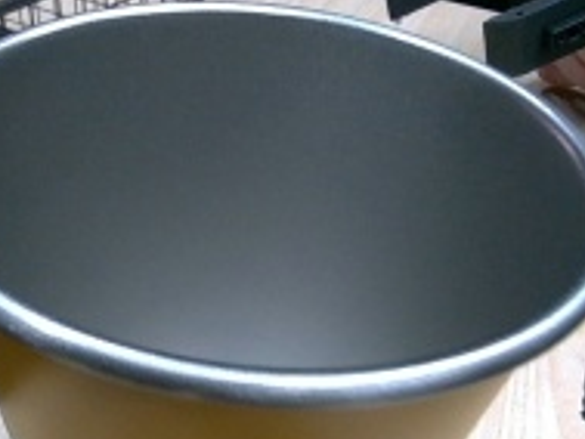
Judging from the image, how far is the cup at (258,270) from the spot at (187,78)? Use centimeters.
Around 4.2 cm.
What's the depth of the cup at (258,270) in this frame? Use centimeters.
Estimated at 13.9 cm.
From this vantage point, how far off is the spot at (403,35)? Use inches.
It's roughly 4.5 in from the lens.
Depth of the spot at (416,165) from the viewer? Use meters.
The camera is 0.118 m from the spot at (416,165).
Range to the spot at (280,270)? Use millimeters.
I'd estimate 138 mm.
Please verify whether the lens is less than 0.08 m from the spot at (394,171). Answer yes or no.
No.
